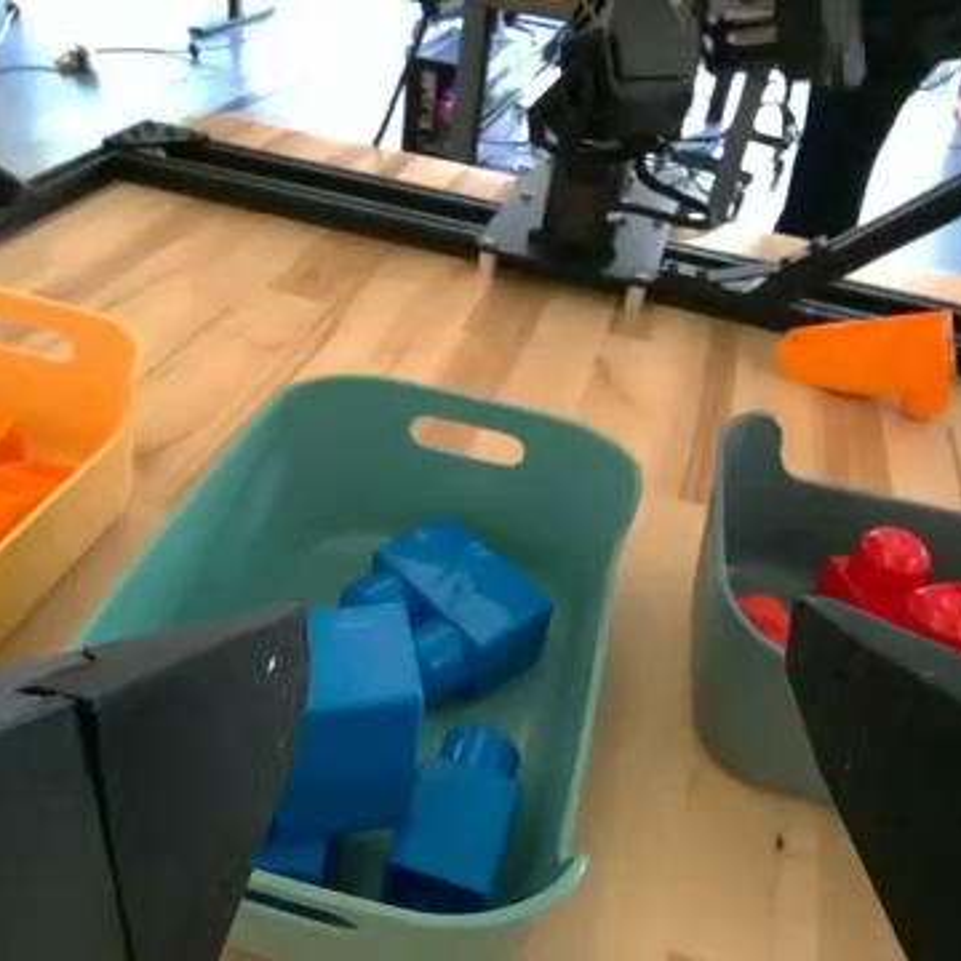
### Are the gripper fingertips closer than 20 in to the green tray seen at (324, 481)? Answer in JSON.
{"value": true}

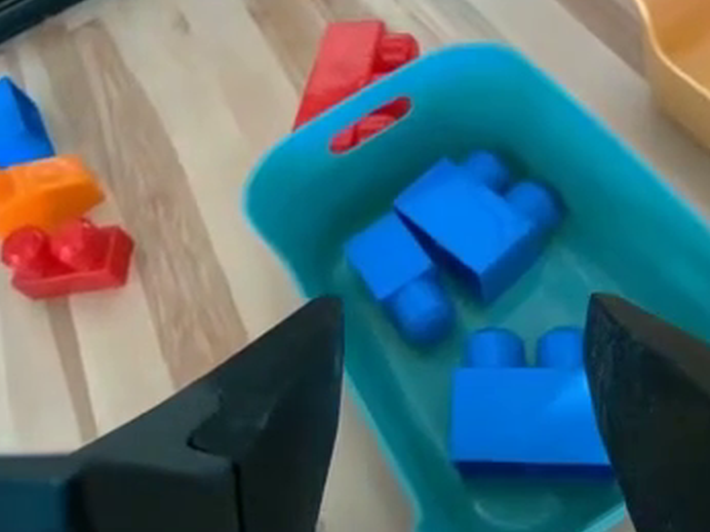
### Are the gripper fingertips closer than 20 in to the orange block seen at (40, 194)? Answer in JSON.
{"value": true}

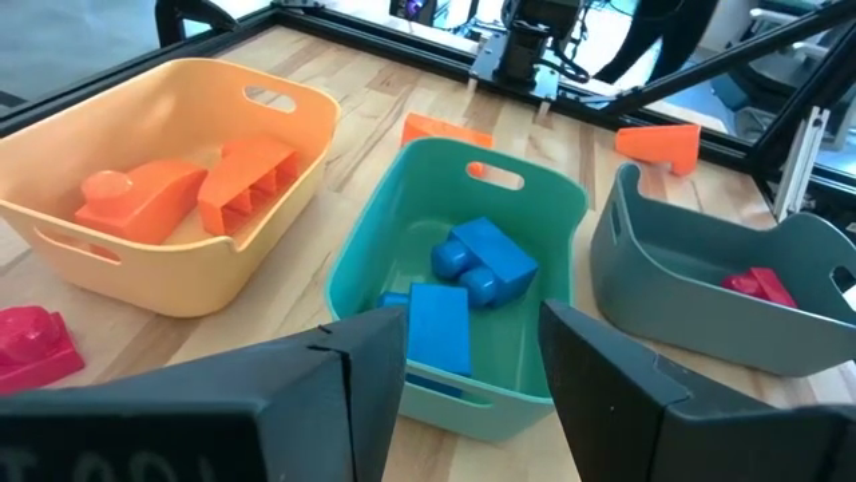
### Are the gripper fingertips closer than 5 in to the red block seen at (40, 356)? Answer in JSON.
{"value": false}

